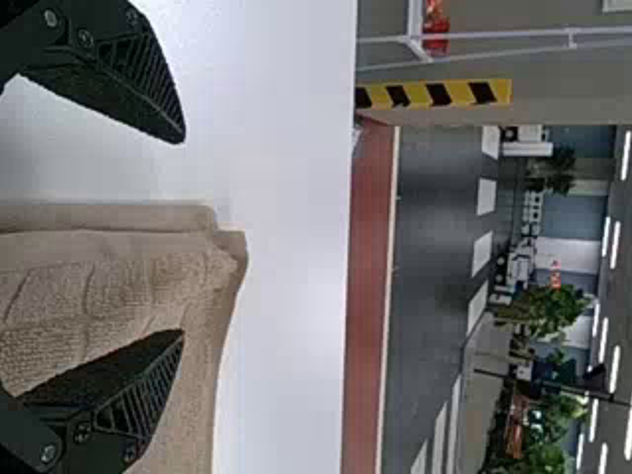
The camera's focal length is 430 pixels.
Give the range difference of the spot at (542,311) relative to the spot at (407,212). Answer: approx. 472 cm
Is the spot at (394,87) further back in the scene than the spot at (44,336)? Answer: yes
The spot at (417,301): how much farther than the spot at (251,303)? Answer: approx. 363 cm
Tell me the distance from the viewpoint to the spot at (210,38). Answer: approx. 26 cm
How far does the spot at (417,301) sit from the spot at (251,303)? Answer: approx. 380 cm
